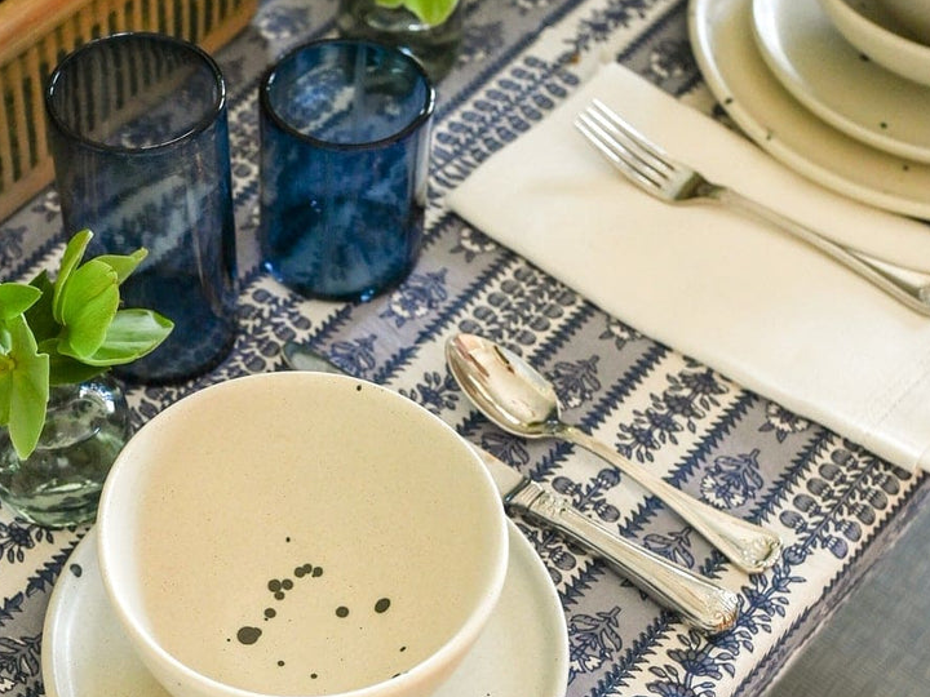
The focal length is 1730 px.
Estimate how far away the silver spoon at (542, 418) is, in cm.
86.8
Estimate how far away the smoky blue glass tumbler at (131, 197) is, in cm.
85.0
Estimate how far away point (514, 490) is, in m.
0.812
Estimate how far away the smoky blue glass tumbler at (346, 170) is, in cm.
91.1
